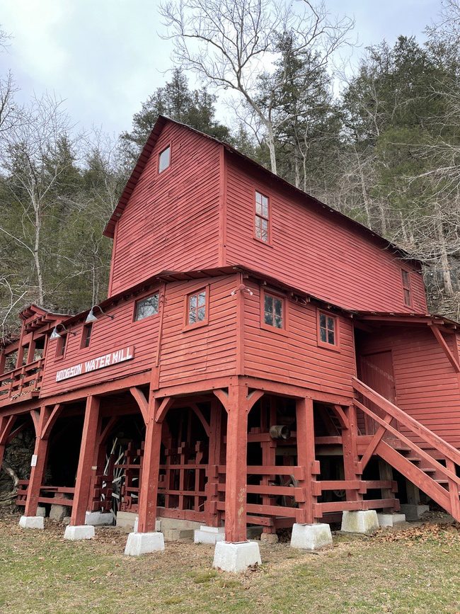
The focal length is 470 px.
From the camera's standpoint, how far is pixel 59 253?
2808 centimetres

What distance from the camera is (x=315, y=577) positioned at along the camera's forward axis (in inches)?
283

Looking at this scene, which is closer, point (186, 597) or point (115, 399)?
point (186, 597)

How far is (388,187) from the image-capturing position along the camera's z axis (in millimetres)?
21547

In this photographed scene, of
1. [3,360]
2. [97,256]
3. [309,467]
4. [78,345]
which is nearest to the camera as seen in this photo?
[309,467]

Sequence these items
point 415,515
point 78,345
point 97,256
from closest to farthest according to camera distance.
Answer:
point 415,515 → point 78,345 → point 97,256

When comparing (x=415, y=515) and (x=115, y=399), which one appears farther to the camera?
(x=115, y=399)

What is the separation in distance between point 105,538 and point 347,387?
746cm

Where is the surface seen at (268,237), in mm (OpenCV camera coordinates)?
(1117, -2009, 13516)

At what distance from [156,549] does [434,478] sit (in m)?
6.55

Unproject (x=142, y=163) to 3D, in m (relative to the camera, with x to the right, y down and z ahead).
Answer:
(-3.08, -5.07, 16.47)

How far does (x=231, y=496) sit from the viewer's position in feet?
27.8

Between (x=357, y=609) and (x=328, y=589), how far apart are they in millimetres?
893

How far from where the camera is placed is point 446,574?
22.9 feet

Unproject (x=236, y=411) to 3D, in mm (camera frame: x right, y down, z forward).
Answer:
(115, 1993, 8938)

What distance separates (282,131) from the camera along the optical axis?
102ft

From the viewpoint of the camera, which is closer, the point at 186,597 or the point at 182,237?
the point at 186,597

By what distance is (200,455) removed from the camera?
1247 centimetres

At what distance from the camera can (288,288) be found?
10.9 meters

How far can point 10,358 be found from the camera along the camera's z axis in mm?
24719

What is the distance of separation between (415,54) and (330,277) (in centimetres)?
2201

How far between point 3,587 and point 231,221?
362 inches

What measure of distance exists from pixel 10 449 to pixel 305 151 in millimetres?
25084
